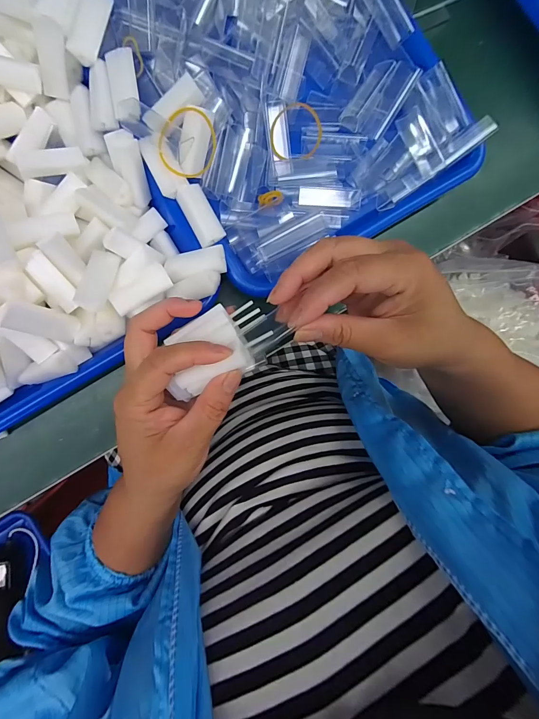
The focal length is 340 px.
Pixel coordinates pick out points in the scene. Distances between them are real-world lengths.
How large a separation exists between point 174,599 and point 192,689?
4.6cm

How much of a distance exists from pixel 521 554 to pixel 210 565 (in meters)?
0.177

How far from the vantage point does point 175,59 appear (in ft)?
0.758

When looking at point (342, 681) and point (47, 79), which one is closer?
point (342, 681)

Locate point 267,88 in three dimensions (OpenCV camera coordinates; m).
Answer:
(-0.005, -0.227, 0.263)

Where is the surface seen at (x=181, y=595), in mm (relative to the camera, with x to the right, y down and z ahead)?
(-58, 142, 221)

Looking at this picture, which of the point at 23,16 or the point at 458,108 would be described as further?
the point at 458,108

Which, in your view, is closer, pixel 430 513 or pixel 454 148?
pixel 430 513

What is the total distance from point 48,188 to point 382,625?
347 mm

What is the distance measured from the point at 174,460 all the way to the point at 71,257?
158 mm

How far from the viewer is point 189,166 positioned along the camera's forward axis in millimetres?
235

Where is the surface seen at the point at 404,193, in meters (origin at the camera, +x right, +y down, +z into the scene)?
(0.111, -0.146, 0.295)

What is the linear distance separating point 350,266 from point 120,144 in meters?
0.189

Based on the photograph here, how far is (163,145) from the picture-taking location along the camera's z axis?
0.755 feet

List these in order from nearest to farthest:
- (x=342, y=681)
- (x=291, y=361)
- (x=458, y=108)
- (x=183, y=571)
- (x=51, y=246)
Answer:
(x=342, y=681) < (x=51, y=246) < (x=183, y=571) < (x=458, y=108) < (x=291, y=361)

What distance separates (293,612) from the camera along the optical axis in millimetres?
208

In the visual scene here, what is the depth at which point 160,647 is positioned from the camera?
0.648 ft

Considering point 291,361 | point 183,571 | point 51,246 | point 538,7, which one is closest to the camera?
point 51,246

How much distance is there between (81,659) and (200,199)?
330 mm

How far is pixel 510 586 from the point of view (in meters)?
0.179

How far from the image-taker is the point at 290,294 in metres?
0.206

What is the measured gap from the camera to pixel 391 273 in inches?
7.35

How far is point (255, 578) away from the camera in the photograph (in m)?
0.226
